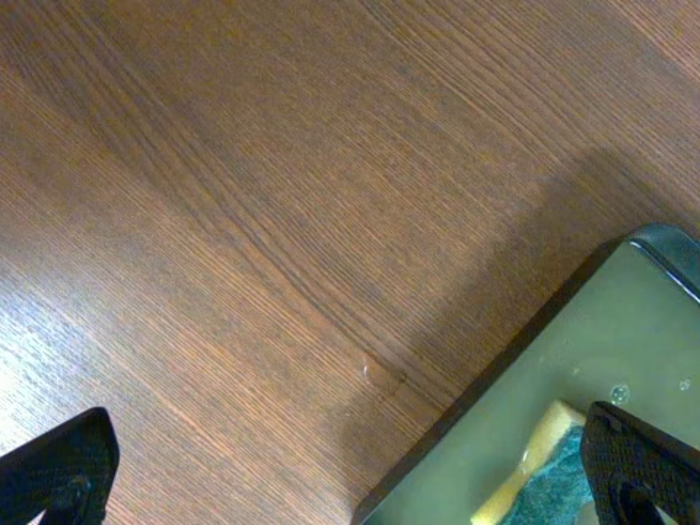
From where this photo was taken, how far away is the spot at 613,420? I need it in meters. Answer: 0.085 meters
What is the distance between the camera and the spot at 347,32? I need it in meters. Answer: 0.300 meters
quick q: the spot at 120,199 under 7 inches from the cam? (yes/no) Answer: No
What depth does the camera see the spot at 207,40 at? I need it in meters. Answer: 0.301 meters
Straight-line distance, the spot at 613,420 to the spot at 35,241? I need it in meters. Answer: 0.332 meters
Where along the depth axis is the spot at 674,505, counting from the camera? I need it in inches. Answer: 2.7 inches
